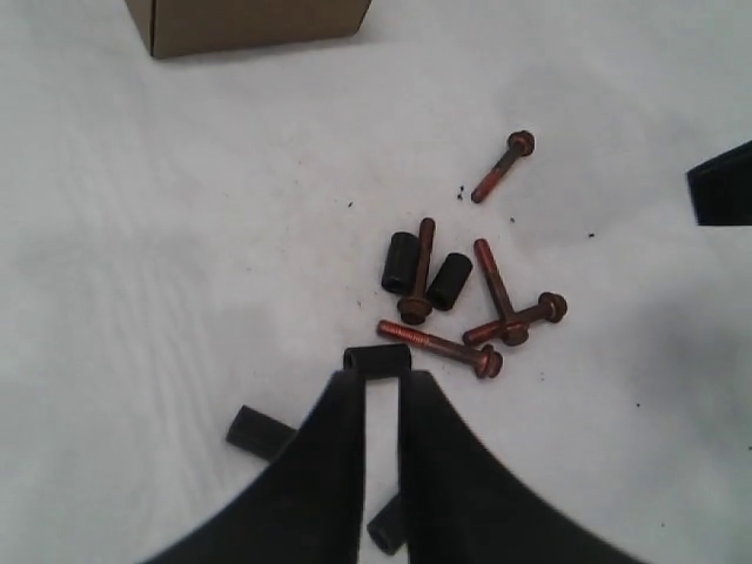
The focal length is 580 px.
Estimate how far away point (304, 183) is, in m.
0.350
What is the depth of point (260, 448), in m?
0.265
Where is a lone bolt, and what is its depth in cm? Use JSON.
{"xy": [502, 167], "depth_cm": 40.2}
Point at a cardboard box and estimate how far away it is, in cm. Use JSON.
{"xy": [247, 22], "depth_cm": 36.1}
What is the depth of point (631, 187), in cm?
45.3
